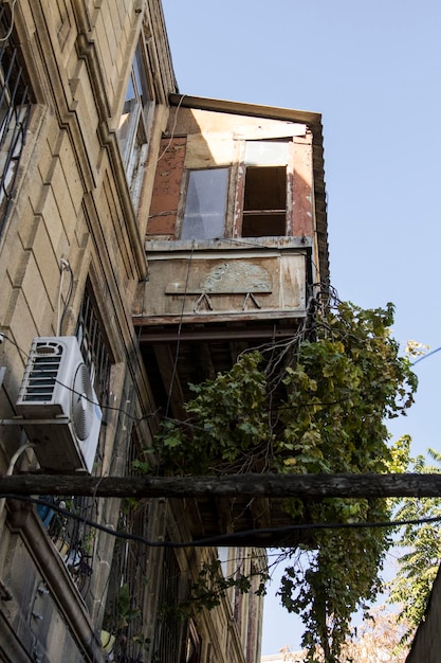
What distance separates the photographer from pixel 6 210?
20.4ft

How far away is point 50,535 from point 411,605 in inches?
632

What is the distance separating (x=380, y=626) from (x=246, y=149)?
16.9 m

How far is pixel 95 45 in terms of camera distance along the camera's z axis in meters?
8.39

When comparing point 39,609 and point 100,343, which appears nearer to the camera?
point 39,609

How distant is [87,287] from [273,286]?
2.19 m

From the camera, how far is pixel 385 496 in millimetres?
4566

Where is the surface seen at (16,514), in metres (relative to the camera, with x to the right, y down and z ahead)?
(-1.43, 1.28, 5.94)

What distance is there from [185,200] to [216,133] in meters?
1.27

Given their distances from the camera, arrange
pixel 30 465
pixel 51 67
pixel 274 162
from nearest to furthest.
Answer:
pixel 30 465 → pixel 51 67 → pixel 274 162

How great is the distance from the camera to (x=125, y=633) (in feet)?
29.1

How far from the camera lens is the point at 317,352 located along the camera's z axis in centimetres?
854

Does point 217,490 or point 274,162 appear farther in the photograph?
point 274,162

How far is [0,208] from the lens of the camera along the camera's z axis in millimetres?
6242

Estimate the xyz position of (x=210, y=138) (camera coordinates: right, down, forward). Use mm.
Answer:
(-131, -2657, 11641)

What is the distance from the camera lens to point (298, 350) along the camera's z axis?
343 inches

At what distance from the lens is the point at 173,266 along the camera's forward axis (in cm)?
988

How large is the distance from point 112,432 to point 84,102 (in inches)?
128

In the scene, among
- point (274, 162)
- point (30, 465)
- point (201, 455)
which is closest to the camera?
point (30, 465)

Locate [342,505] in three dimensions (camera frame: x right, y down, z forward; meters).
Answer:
(1.16, 1.65, 8.03)

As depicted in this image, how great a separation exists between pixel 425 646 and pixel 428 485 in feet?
10.6

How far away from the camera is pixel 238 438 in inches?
328

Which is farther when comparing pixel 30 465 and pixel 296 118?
pixel 296 118
